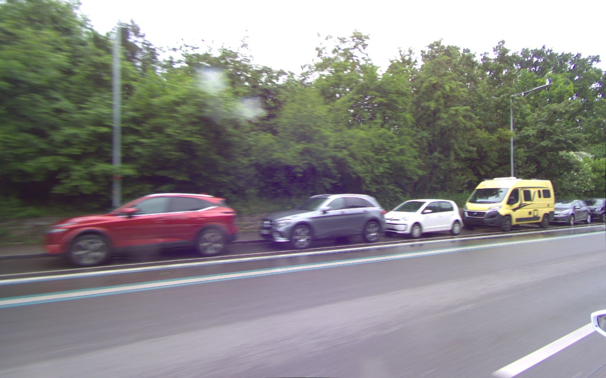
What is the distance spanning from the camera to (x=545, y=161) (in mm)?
24459

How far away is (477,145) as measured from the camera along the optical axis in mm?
21148

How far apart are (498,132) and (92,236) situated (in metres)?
22.3

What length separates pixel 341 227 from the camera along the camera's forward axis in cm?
1028

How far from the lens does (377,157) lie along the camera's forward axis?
15.9 metres

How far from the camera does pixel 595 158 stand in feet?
111

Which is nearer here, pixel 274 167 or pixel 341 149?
pixel 341 149

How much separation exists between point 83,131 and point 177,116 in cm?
280

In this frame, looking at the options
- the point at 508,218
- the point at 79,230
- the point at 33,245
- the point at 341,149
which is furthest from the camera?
the point at 508,218

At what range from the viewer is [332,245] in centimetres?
916

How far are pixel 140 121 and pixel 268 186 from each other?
21.0 ft

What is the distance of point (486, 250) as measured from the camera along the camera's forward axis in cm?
846

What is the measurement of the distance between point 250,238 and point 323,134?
5.21m

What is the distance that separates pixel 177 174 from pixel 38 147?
185 inches

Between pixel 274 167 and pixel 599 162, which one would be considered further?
pixel 599 162

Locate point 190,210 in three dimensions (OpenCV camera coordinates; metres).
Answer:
(-2.96, 0.48, 8.01)

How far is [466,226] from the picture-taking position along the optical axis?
49.5 feet

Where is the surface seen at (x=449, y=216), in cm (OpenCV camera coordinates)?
(603, 103, 1300)

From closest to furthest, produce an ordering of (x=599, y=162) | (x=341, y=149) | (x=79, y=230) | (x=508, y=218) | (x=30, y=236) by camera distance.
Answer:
(x=79, y=230) < (x=30, y=236) < (x=341, y=149) < (x=508, y=218) < (x=599, y=162)

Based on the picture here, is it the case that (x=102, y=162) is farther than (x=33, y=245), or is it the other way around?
(x=102, y=162)

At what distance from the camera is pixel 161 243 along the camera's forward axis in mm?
7691

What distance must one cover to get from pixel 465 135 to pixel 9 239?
78.9ft

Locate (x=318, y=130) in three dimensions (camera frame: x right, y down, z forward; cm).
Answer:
(54, -243, 1290)
